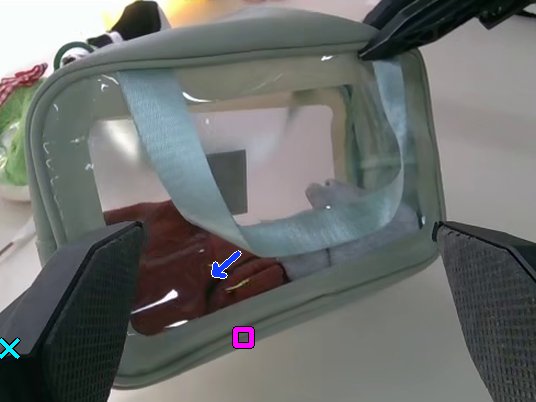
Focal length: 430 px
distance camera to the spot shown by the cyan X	2.2 inches
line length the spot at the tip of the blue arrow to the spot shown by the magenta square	1.4 inches
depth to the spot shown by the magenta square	8.5 inches
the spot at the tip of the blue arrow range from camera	8.8 inches
